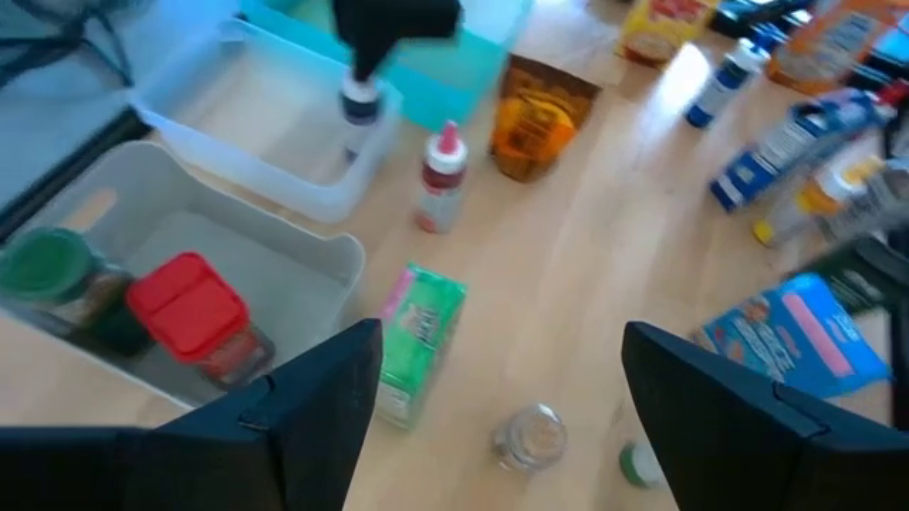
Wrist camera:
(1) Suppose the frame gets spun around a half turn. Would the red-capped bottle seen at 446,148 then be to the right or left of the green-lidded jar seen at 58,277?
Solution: Left
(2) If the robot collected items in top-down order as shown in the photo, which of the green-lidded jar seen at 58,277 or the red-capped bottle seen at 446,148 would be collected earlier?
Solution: The red-capped bottle
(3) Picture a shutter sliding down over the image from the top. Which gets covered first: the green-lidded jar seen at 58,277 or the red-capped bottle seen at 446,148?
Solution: The red-capped bottle
